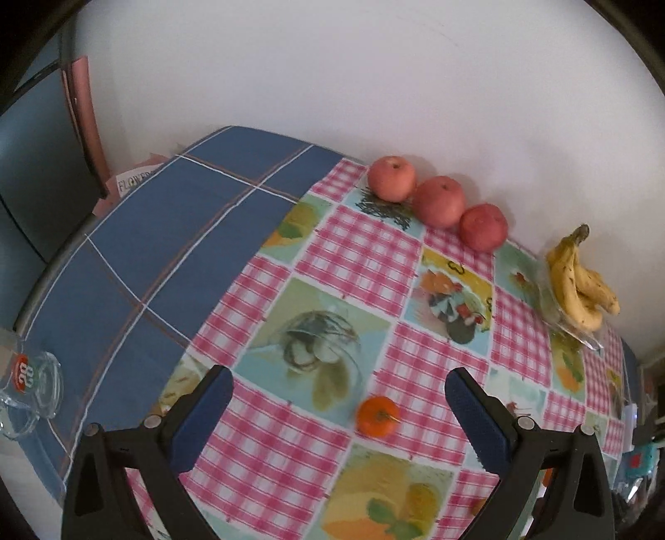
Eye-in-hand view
Is it the case that the small tangerine at (378, 416) is closer to the camera than the spot at (145, 140)? Format: JSON
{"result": true}

Is it the case that the spot at (179, 462) is closer to the camera than the checked tablecloth at (353, 258)? Format: JSON
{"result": true}

Is it the case that the spot at (221, 337) is closer to the camera than the spot at (530, 195)? Format: JSON
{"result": true}

Is it the case that the spot at (143, 278) is closer to the camera than the spot at (517, 172)? Format: JSON
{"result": true}

how far away is the spot at (514, 372) from the camera in this shot
Measure in centimetres. Format: JSON
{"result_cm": 24.5}

